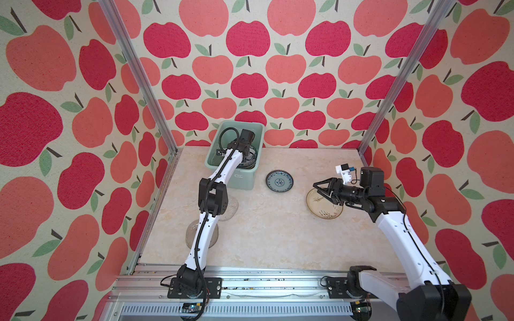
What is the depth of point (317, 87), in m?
0.982
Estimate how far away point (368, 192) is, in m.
0.596
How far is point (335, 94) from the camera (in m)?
1.007
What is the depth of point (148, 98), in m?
0.965
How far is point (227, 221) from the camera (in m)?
0.936
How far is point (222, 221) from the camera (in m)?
0.937
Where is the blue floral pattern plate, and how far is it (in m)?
(276, 181), 1.074 m
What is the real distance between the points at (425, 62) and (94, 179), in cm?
132.9
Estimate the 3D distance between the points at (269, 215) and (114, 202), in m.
0.649
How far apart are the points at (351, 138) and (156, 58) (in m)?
1.119
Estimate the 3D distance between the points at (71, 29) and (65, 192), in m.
0.484
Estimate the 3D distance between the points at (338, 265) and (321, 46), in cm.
93.3
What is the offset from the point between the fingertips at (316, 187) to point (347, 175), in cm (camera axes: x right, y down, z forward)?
10.4, -4.8, -4.1
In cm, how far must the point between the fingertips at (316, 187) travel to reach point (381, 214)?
25.8
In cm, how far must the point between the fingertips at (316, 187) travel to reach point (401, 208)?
28.1
